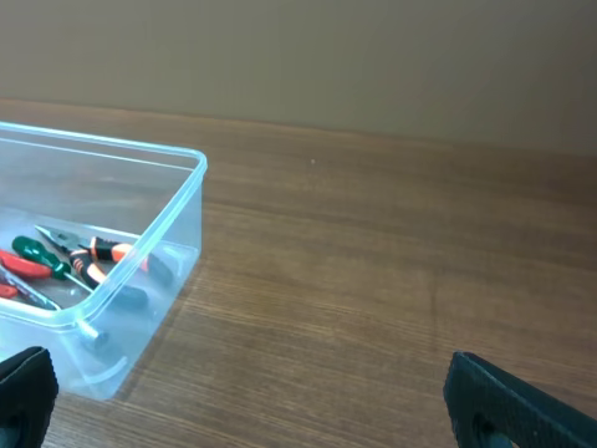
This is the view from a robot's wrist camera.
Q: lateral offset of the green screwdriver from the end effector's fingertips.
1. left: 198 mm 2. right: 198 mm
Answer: 1. left: 198 mm
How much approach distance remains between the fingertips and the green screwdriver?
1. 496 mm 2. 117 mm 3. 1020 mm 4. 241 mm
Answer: 4. 241 mm
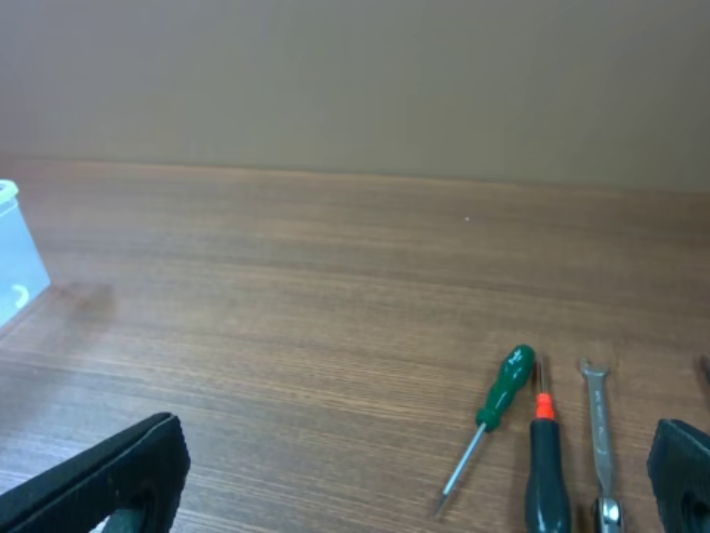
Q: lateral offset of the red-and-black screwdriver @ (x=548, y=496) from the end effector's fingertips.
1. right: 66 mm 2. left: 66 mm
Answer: 1. right: 66 mm
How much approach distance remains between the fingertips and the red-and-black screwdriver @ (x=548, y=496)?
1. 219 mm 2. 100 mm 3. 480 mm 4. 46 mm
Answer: 2. 100 mm
